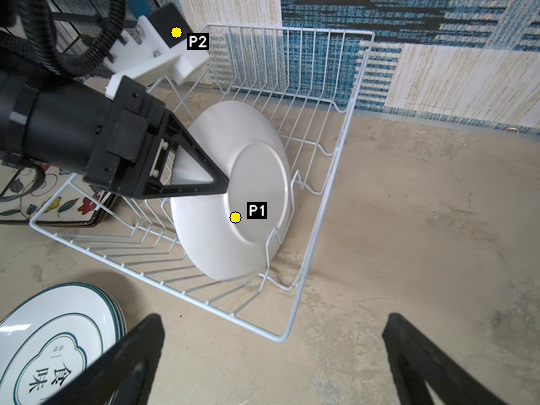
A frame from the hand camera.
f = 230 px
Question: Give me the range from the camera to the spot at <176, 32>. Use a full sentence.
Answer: From where the picture was taken, the spot at <176, 32> is about 19.0 cm away.

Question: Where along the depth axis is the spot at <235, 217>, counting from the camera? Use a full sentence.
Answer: The spot at <235, 217> has a depth from the camera of 23.6 cm.

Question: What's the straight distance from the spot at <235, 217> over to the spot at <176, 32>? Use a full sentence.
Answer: The real-world distance between the spot at <235, 217> and the spot at <176, 32> is approximately 15.9 cm.

